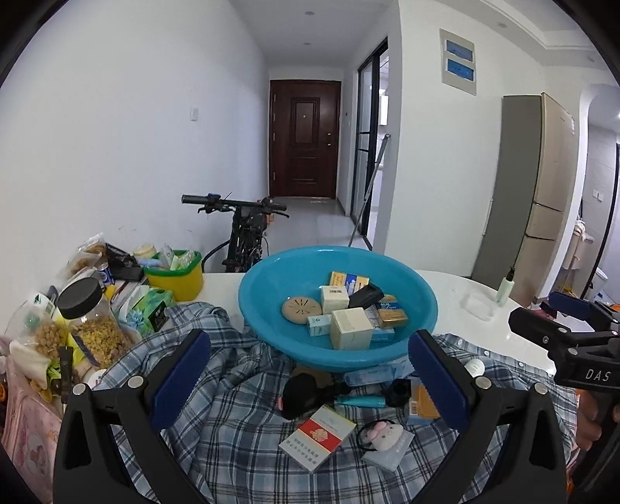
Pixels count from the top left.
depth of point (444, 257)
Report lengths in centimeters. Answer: 180.5 centimeters.
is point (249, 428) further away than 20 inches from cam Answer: No.
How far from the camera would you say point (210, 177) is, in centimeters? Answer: 146.2 centimeters.
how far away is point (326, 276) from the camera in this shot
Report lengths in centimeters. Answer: 55.5 centimeters.
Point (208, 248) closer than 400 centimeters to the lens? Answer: Yes.
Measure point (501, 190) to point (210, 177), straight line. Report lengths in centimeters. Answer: 221.5 centimeters.
